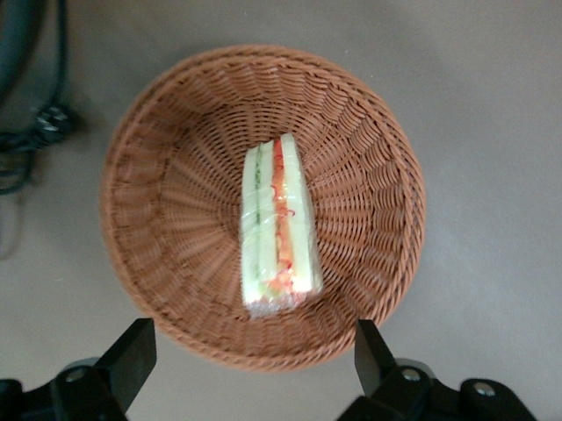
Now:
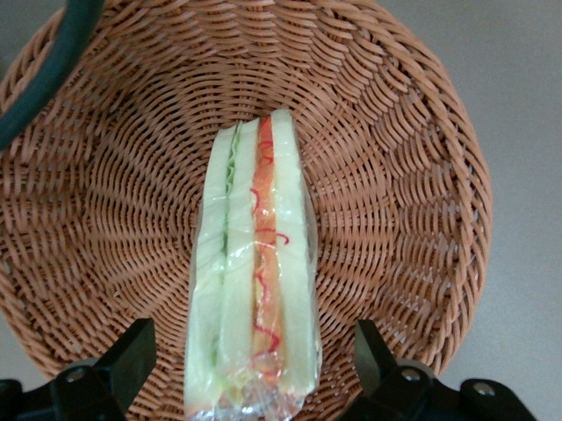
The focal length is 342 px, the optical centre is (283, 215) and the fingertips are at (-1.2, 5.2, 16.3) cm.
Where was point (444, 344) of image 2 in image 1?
[402, 277]
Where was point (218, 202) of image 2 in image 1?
[251, 195]
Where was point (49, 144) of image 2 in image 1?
[138, 167]
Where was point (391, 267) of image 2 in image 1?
[370, 233]
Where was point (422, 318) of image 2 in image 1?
[389, 263]
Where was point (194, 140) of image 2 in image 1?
[231, 157]
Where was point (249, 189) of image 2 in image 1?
[270, 185]
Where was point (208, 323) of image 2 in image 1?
[252, 258]
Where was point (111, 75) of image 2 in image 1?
[176, 120]
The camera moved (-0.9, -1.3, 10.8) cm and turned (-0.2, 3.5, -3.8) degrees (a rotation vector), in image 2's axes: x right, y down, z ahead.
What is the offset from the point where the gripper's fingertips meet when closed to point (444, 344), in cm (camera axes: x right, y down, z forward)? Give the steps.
Match in image 1: (402, 277)
Lens distortion: small
With the camera's turn undone = (402, 277) rotated by (0.2, -3.5, 3.8) degrees = (375, 282)
Disparity in x = 375 − 444 = -69 px
Pixels from centre = 375 − 283 = 92 px
Depth = (focal length × move right − pixels from centre × move ahead) / disparity = (342 × (-0.9) − 92 × 10.8) / (-69) = (-307.8 − 993.6) / (-69) = -1301.4 / (-69) = 18.9 cm
Right of the camera ≈ 9.0 cm
Down from the camera ≈ 7.2 cm
From the fingertips = (right, down, depth) − fingertips = (9.0, 7.2, 18.9) − (-1.2, 5.2, 16.3) = (10.2, 2.0, 2.6) cm
Between the fingers? no
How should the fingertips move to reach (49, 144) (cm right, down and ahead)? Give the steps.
Match in image 1: (138, 167)
Lens distortion: small
With the camera's turn undone = (138, 167) rotated by (0.2, -3.5, 3.8) degrees = (116, 154)
Disparity in x = 116 − 49 = 67 px
Pixels from centre = 116 − 283 = -167 px
Depth = (focal length × move right − pixels from centre × move ahead) / disparity = (342 × (-0.9) − (-167) × 10.8) / 67 = (-307.8 − (-1803.6)) / 67 = 1495.8 / 67 = 22.3 cm
Right of the camera = (x − centre x) × depth / focal length = (49 − 283) × 22.3 / 342 = -15.3 cm
Down from the camera = (y − centre y) × depth / focal length = (144 − 215) × 22.3 / 342 = -4.6 cm
From the fingertips = (right, down, depth) − fingertips = (-15.3, -4.6, 22.3) − (-1.2, 5.2, 16.3) = (-14.1, -9.8, 6.0) cm
Between the fingers? no
